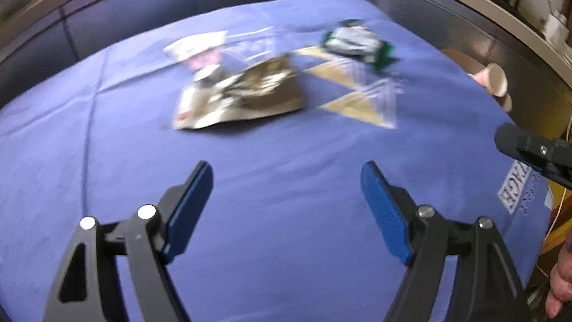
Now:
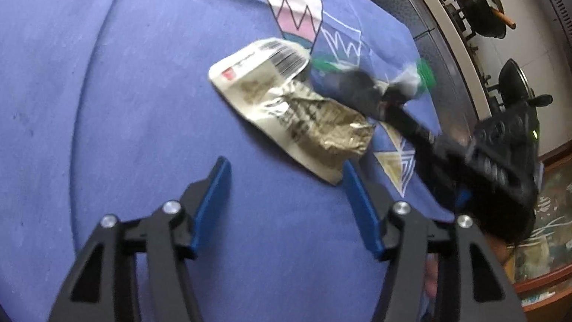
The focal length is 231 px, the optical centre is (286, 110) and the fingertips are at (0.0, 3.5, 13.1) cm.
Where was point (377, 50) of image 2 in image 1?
[298, 28]
